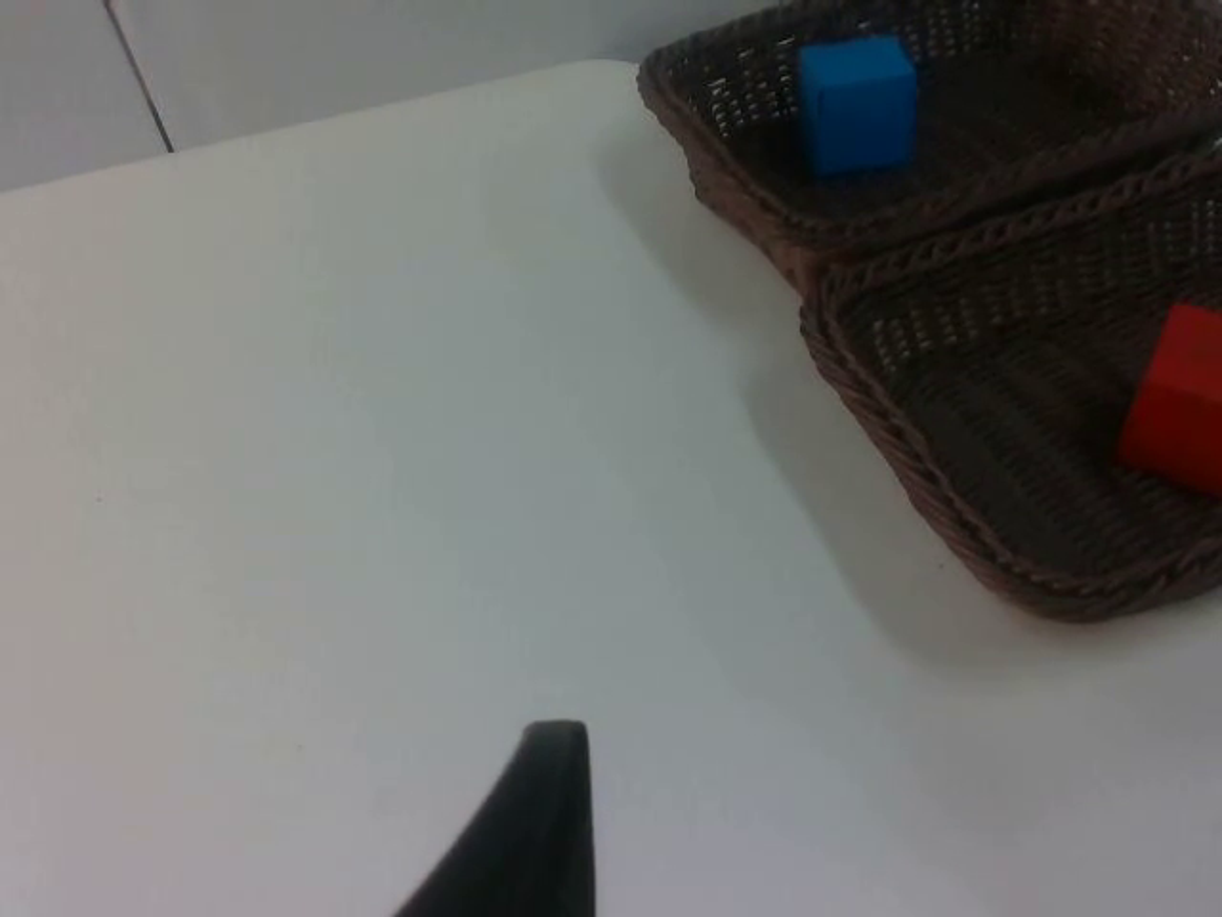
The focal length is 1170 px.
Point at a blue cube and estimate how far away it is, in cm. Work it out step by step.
Pixel: (854, 85)
Edges: (851, 40), (867, 169)
Span in pixels = sqrt((867 - 851)^2 + (169 - 40)^2) = 130 px
Actual span ≈ 6.6 cm
Distance from the camera = focal length * actual span / span in pixels = 1170 * 6.6 / 130 = 59.4 cm
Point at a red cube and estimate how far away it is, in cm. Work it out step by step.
Pixel: (1173, 428)
Edges: (1170, 316), (1170, 478)
Span in pixels = 478 - 316 = 162 px
Actual span ≈ 6.5 cm
Distance from the camera = focal length * actual span / span in pixels = 1170 * 6.5 / 162 = 46.9 cm
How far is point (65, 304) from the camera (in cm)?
63.5
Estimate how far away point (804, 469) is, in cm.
51.8
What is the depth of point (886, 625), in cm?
46.3
